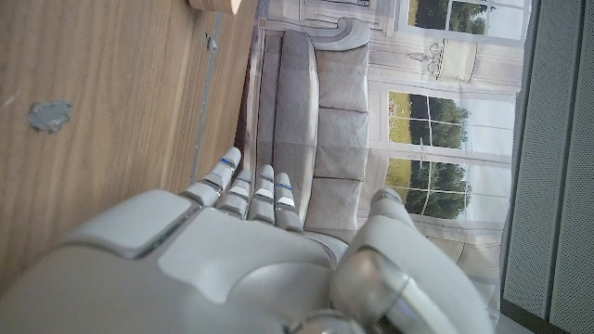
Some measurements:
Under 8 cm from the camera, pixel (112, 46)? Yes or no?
No
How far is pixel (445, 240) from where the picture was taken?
The image puts pixel (445, 240) at a depth of 64.2 cm.
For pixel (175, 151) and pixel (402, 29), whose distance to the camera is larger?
Looking at pixel (175, 151) and pixel (402, 29), the one further back is pixel (402, 29).
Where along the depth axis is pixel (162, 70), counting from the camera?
Pixel (162, 70) has a depth from the camera of 21.5 cm.
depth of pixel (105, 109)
In this image, the depth of pixel (105, 109) is roughly 15.3 cm.
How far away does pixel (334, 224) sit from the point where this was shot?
From the viewpoint of this photo, pixel (334, 224) is 62.4 cm away.
